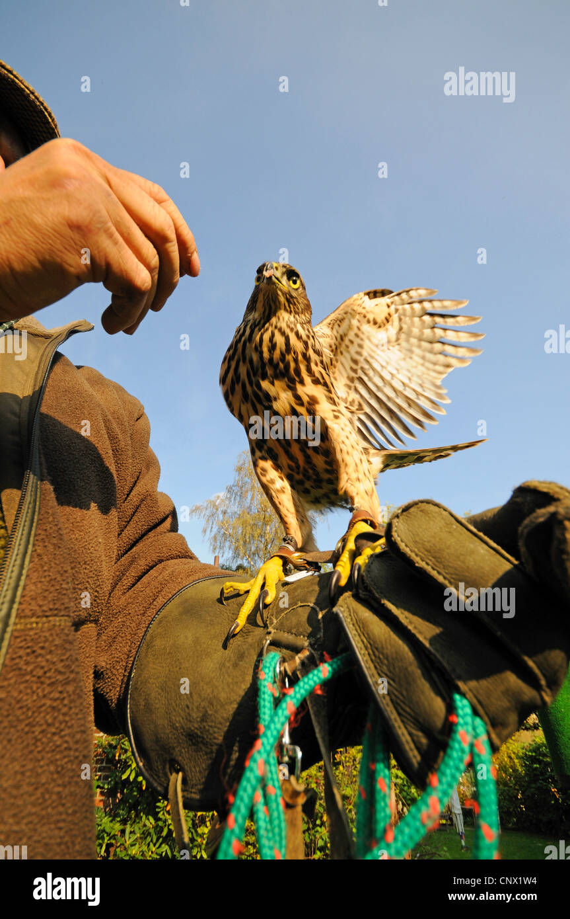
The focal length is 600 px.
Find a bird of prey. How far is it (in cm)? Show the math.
Pixel: (335, 402)
Endpoints: (230, 637), (382, 289)
Apparent size = sqrt((382 - 230)^2 + (637 - 289)^2) = 380 px
Actual size: about 37.0 cm
Distance = focal length * actual size / apparent size = 600 * 37.0 / 380 = 58.4 cm
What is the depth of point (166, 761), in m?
0.304
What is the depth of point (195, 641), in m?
0.317
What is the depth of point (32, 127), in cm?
29.6
